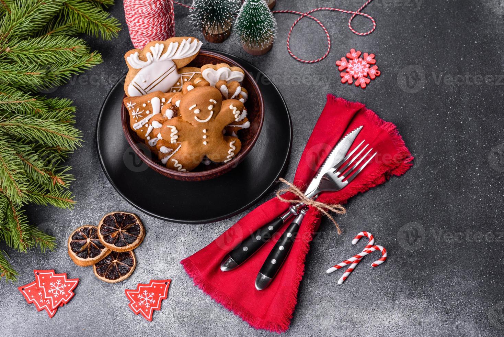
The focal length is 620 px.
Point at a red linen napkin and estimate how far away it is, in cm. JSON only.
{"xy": [293, 268], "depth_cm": 66.7}
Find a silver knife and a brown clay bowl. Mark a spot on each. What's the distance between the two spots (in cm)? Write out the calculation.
Silver knife: at (291, 210), depth ~ 68.6 cm
Brown clay bowl: at (244, 134), depth ~ 65.6 cm
Offset across the image ~ 9.9 cm
Depth offset = 68.6 - 65.6 = 3.0 cm
Distance = sqrt(offset across the image**2 + depth offset**2) = sqrt(9.9**2 + 3.0**2) = 10.3 cm
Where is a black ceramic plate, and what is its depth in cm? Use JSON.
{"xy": [200, 192], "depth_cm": 67.6}
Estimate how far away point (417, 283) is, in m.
0.683
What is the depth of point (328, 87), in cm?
73.9
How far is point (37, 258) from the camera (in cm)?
70.2
